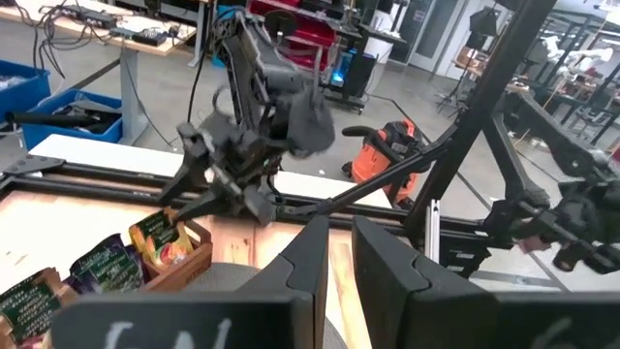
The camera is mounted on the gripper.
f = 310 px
Question: Need depth of point (497, 208) from the camera.
A. 39 cm
B. 73 cm
C. 137 cm
D. 21 cm
Answer: B.

Question: Compare point (91, 64) with point (47, 324): which one is closer to the camera?
A. point (47, 324)
B. point (91, 64)
Answer: A.

Question: How far off is point (571, 32) from whoever took this picture?
A. 420 cm
B. 220 cm
C. 60 cm
D. 115 cm
Answer: A.

